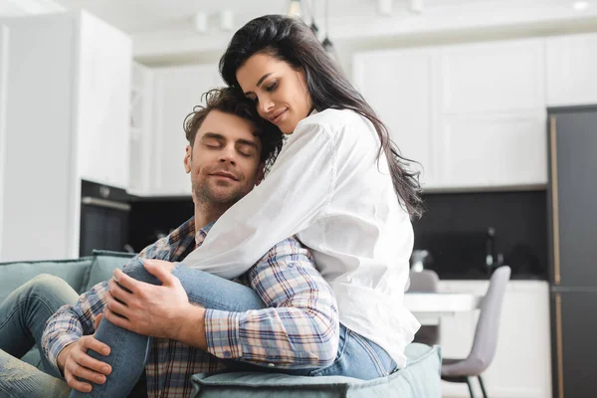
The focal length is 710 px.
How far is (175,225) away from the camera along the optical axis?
6152 mm

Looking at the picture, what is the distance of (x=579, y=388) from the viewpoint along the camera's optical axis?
4.45m

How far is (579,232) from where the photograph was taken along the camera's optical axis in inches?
179

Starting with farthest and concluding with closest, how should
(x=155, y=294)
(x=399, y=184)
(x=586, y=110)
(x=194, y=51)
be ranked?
(x=194, y=51) → (x=586, y=110) → (x=399, y=184) → (x=155, y=294)

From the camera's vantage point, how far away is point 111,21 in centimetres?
559

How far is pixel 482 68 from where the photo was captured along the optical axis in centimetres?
515

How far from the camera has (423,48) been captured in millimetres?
5305

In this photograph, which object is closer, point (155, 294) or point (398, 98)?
point (155, 294)

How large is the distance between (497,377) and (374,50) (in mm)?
2679

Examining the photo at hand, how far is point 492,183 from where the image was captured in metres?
5.08

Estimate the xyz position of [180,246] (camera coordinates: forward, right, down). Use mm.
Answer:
(1640, -272, 109)

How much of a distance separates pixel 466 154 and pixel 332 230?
3965 millimetres

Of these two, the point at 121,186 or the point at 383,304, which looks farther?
the point at 121,186

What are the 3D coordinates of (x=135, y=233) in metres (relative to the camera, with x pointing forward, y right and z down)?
(6.33, -1.45, 0.31)

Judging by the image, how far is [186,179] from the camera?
19.2ft

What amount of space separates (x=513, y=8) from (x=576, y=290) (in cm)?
203

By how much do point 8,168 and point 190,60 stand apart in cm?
201

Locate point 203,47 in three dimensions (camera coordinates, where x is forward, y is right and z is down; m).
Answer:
(5.76, -0.77, -1.23)

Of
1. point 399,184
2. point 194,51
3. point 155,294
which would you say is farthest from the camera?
point 194,51

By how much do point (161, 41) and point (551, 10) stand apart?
3.03 meters

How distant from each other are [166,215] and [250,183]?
465 centimetres

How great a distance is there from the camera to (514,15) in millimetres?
5078

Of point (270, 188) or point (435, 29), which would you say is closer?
point (270, 188)
